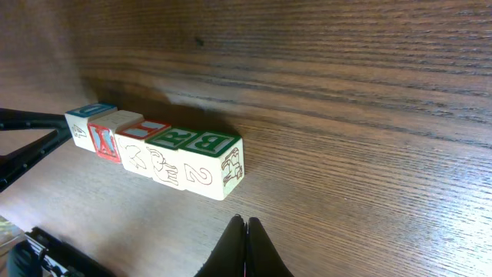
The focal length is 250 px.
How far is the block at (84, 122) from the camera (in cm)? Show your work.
Physical size ≈ 3.7 cm
Endpoints: (74, 142), (95, 103)
Size in the image = √((95 − 74)² + (142 − 103)²) = 44 px
Depth = focal length × physical size / size in the image = 250 × 3.7 / 44 = 21.0 cm
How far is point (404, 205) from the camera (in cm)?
12.7
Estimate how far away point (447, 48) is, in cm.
9.5
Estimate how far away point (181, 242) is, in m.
0.254
